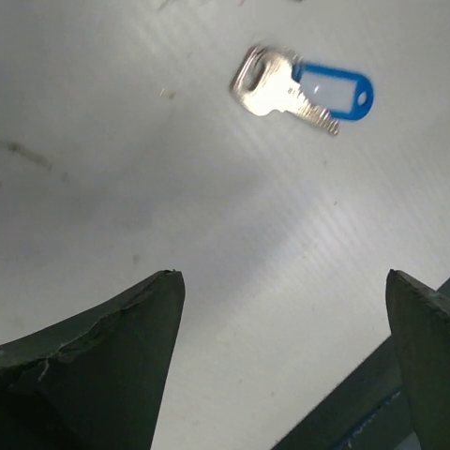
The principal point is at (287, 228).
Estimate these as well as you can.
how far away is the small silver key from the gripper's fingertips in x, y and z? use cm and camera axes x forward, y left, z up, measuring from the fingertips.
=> (2.5, 0.5, 7.5)
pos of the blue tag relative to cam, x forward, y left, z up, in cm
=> (18.9, -2.4, 6.4)
